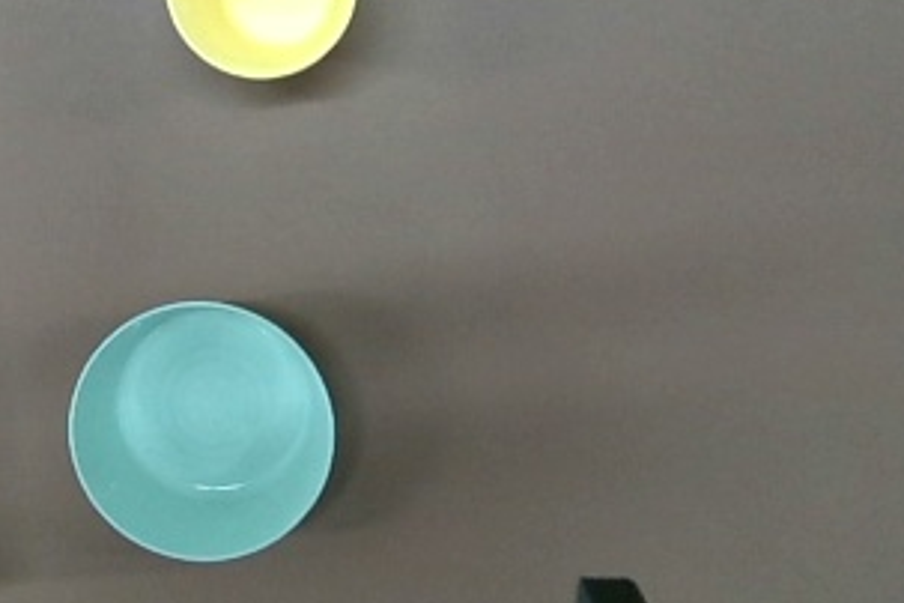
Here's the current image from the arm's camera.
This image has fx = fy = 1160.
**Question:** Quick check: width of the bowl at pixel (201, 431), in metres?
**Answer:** 0.120

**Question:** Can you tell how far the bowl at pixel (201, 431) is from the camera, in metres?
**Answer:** 0.563

